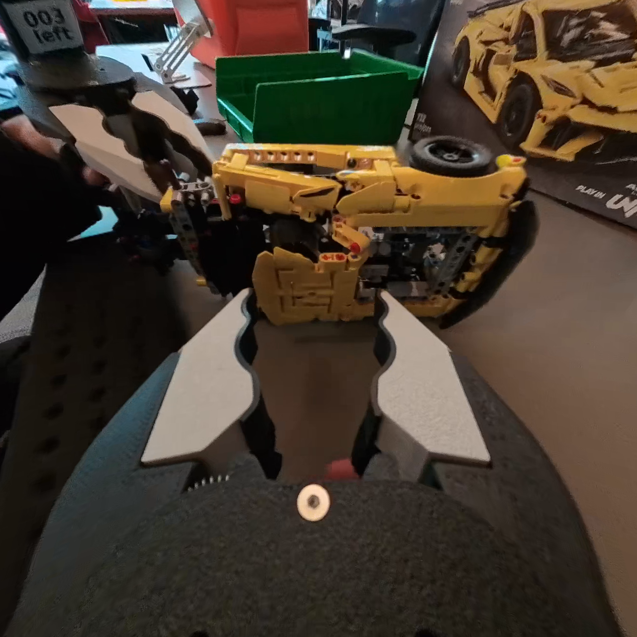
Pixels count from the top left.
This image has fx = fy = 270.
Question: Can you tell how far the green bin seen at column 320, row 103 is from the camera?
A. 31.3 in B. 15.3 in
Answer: B.

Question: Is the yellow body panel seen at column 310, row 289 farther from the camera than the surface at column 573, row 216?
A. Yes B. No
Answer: B.

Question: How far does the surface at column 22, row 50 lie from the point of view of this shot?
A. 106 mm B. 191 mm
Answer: B.

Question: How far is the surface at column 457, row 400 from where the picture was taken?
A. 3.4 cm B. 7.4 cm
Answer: B.

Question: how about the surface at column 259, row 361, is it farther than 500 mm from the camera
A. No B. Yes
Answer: A.

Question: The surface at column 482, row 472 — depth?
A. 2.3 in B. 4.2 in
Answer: A.

